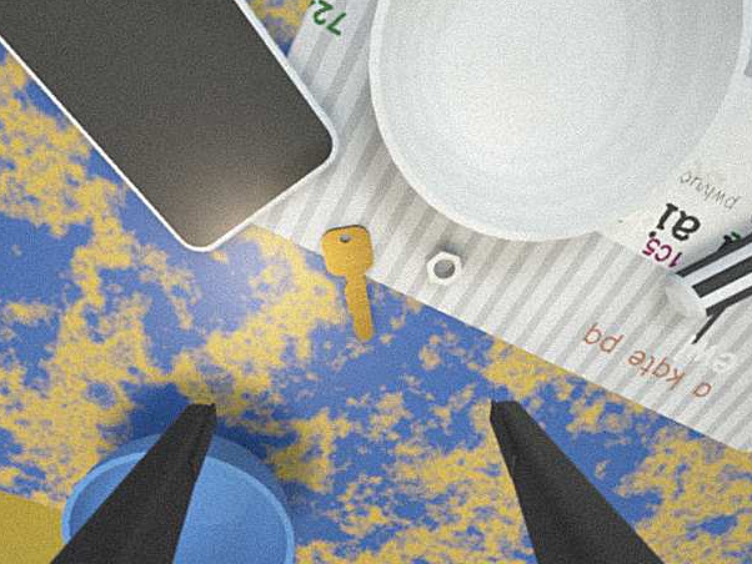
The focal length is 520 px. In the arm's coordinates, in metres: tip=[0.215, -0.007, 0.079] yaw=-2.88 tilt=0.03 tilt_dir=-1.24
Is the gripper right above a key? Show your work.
Key: pixel (352, 268)
Going straight down, the gripper lands at: (352, 284)
Error right in the image ≈ 0.000 m
Error up in the image ≈ 0.007 m
Image right, in the arm's axes = (cos(yaw), sin(yaw)) = (cos(-2.88), sin(-2.88)) = (-0.966, -0.259)
Image up, in the arm's axes = (-sin(yaw), cos(yaw)) = (0.259, -0.966)
Move = error right × image right + error up × image up = 0.000 × (-0.966, -0.259) + 0.007 × (0.259, -0.966) = (0.002, -0.007) m
Goal = tip + move = (0.215, -0.007) + (0.002, -0.007) = (0.217, -0.014) m
Length of the move = √(0.002² + (-0.007)²) = 0.007 m
Lined up (within 0.02 m)? 0.007 < 0.02, so yes
